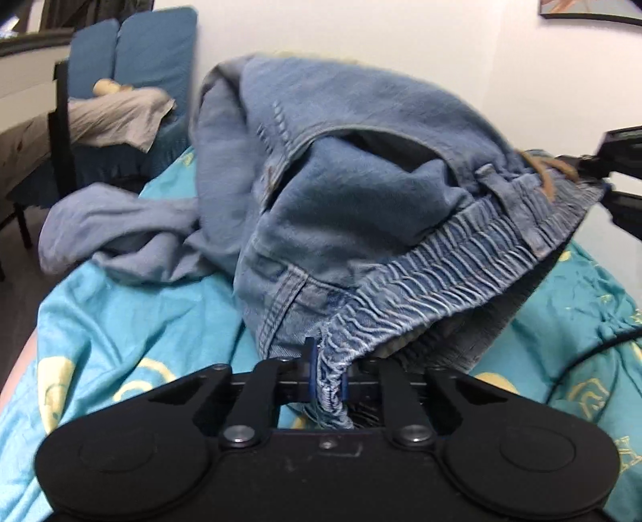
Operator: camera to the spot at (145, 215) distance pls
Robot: 24.7 cm
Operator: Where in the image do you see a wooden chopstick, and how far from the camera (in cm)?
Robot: no wooden chopstick in view
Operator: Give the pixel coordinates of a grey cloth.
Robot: (116, 116)
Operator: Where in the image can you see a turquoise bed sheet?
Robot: (133, 322)
